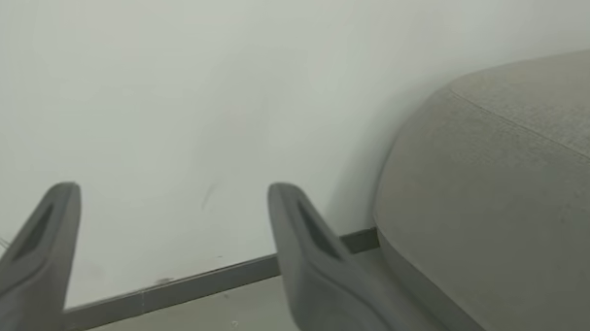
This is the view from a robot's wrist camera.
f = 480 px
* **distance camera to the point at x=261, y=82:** 55.6 cm
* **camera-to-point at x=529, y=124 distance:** 53.0 cm
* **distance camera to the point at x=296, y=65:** 56.8 cm
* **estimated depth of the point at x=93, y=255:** 56.7 cm
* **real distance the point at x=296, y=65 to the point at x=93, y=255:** 34.0 cm
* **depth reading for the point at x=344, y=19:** 56.6 cm
